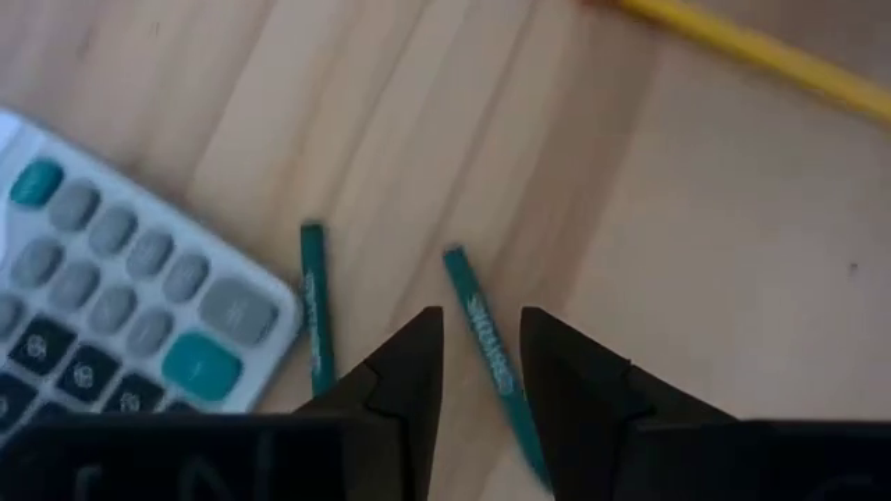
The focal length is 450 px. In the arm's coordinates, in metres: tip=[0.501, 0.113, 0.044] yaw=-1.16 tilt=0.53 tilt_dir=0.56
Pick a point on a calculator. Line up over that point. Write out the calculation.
Calculator: pixel (112, 292)
Where the gripper would land: (490, 333)
Gap right in the picture ≈ -0.122 m
Gap up in the picture ≈ 0.013 m
Picture right, in the arm's axes = (cos(yaw), sin(yaw)) = (cos(-1.16), sin(-1.16)) = (0.399, -0.917)
Picture up, in the arm's axes = (-sin(yaw), cos(yaw)) = (0.917, 0.399)
Move = gap right × picture right + gap up × picture up = -0.122 × (0.399, -0.917) + 0.013 × (0.917, 0.399) = (-0.037, 0.117) m
New position = tip + move = (0.501, 0.113) + (-0.037, 0.117) = (0.464, 0.230) m
Distance to move = √((-0.037)² + 0.117²) = 0.123 m
Lined up to begin with (within 0.02 m)? 0.123 ≥ 0.02, so no
